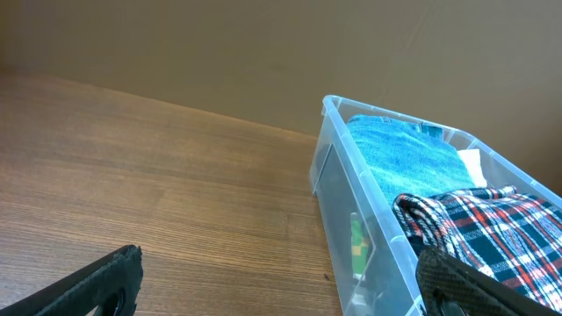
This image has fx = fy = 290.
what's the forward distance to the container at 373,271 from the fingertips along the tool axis 0.102 m
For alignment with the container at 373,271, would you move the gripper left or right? right
